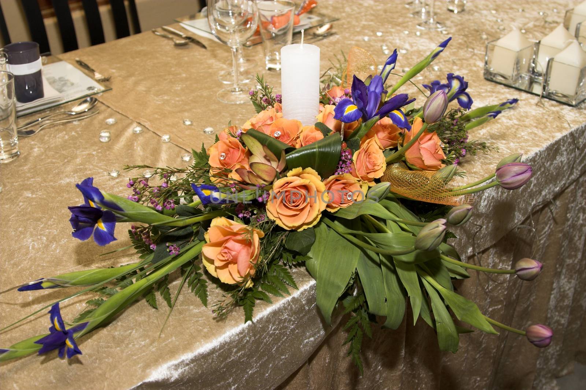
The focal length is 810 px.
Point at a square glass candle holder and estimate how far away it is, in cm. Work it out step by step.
Position in the image: (508, 64)
Opposite edges: (484, 58), (530, 70)
Apparent size = √((530 − 484)² + (70 − 58)²) = 48 px
Real size ≈ 10.7 cm
Distance from the camera = focal length × real size / apparent size = 810 × 10.7 / 48 = 180.6 cm
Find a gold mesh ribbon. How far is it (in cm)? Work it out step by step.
Position in the image: (421, 186)
Opposite edges: (385, 172), (470, 203)
Apparent size = √((470 − 385)² + (203 − 172)²) = 90 px
Real size ≈ 14.9 cm
Distance from the camera = focal length × real size / apparent size = 810 × 14.9 / 90 = 134.1 cm
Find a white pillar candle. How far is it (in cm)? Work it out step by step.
Position in the image: (300, 82)
Opposite edges: (299, 44), (304, 125)
Apparent size = √((304 − 299)² + (125 − 44)²) = 81 px
Real size ≈ 13.8 cm
Distance from the camera = focal length × real size / apparent size = 810 × 13.8 / 81 = 138.0 cm
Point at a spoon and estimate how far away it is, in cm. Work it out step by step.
Position in the image: (73, 112)
Opposite edges: (17, 128), (97, 101)
Apparent size = √((97 − 17)² + (128 − 101)²) = 84 px
Real size ≈ 18.4 cm
Distance from the camera = focal length × real size / apparent size = 810 × 18.4 / 84 = 177.4 cm
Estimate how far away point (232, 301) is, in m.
1.295
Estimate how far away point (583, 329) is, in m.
2.161
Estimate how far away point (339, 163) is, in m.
1.318
